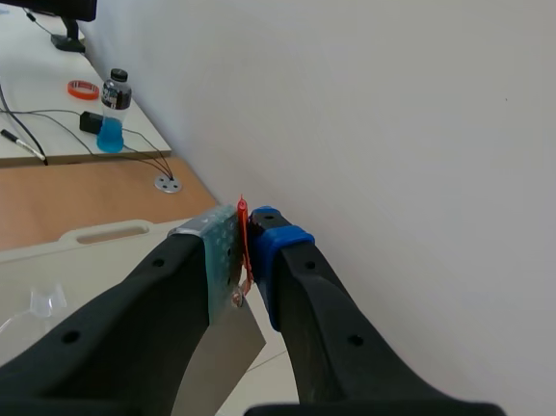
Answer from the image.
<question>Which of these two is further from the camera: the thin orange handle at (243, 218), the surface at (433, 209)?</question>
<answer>surface at (433, 209)</answer>
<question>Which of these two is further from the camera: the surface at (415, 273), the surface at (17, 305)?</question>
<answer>surface at (415, 273)</answer>
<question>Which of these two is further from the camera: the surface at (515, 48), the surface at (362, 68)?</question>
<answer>surface at (362, 68)</answer>
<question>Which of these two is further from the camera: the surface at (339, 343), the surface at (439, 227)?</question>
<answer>surface at (439, 227)</answer>
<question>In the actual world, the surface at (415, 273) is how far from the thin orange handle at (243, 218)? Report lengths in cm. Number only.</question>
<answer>58.9</answer>
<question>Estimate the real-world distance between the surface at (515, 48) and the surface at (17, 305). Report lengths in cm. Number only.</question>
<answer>68.8</answer>
